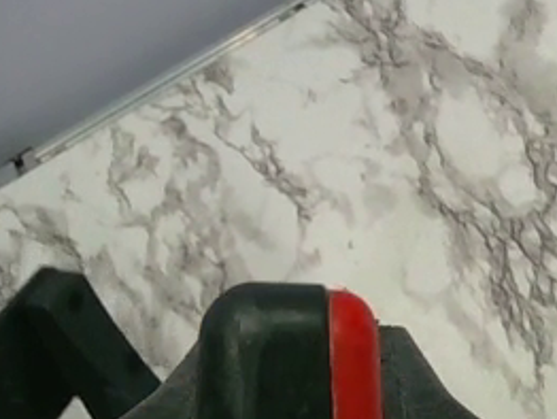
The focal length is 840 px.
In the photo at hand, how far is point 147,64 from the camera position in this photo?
737 millimetres

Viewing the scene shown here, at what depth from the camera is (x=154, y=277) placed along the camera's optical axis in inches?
23.17

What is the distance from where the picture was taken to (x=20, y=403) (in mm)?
293

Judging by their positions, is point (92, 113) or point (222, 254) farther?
point (92, 113)

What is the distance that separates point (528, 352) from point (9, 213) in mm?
410

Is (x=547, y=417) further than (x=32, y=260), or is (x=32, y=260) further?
(x=32, y=260)

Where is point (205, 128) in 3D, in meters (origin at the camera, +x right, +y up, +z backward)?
(-0.055, 0.061, -0.650)

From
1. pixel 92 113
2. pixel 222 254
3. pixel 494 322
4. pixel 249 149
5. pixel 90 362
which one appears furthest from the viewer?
pixel 92 113

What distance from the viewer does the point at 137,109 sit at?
68.4cm

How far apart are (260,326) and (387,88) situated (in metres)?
0.543

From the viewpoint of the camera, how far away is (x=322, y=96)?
0.628 meters

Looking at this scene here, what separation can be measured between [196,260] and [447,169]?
183mm

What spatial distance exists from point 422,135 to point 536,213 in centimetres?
10.4

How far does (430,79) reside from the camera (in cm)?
60.4

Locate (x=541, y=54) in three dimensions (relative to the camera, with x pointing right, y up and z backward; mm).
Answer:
(188, 111, -586)

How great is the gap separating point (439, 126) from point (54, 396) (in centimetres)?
35.7

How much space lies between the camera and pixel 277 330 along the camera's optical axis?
87 millimetres

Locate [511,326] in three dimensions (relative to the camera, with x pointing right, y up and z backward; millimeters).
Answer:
(138, -70, -484)

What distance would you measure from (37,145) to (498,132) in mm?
398

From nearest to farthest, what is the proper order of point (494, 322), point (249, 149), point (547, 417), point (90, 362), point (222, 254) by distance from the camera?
point (90, 362)
point (547, 417)
point (494, 322)
point (222, 254)
point (249, 149)

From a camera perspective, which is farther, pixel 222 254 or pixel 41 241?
pixel 41 241

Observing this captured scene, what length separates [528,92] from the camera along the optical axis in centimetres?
57.1

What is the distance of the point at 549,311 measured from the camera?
0.481 metres
